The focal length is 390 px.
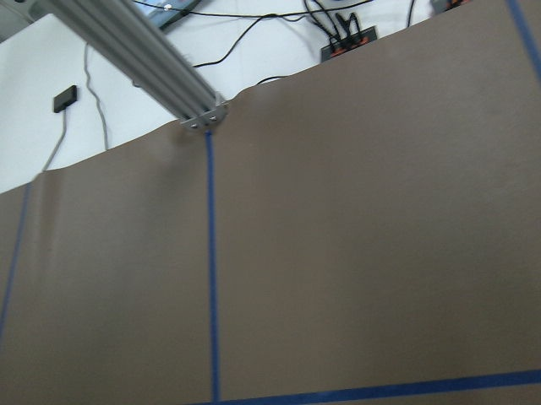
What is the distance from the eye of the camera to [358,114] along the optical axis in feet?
1.560

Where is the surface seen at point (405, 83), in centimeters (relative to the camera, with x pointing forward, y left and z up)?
(46.2, -16.0, 14.0)

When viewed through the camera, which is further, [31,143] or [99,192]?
[31,143]

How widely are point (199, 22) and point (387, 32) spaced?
1.374 feet

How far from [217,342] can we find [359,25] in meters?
0.500

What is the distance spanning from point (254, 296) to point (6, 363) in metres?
0.428

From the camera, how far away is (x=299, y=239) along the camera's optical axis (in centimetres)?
45.4

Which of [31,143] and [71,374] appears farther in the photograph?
[31,143]

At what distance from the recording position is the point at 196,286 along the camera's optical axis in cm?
49.2

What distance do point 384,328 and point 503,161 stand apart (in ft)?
0.670

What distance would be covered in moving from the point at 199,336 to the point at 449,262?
0.957ft

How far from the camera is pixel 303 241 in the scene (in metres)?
0.450

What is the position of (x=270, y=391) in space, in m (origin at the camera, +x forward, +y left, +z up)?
(0.408, 0.001, -0.200)

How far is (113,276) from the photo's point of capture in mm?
557

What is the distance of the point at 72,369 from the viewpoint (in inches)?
20.88

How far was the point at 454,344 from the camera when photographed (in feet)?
1.160

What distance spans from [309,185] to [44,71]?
95.0 centimetres

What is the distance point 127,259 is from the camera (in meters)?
0.557

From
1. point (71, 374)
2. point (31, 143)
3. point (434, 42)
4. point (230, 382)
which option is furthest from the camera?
point (31, 143)

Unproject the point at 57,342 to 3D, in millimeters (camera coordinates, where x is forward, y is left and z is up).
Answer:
(559, 306, -203)

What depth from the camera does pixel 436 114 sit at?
0.433 metres

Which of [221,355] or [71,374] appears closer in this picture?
[221,355]

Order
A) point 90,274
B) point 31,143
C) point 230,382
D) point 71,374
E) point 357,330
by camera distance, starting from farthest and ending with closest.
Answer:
point 31,143
point 90,274
point 71,374
point 230,382
point 357,330
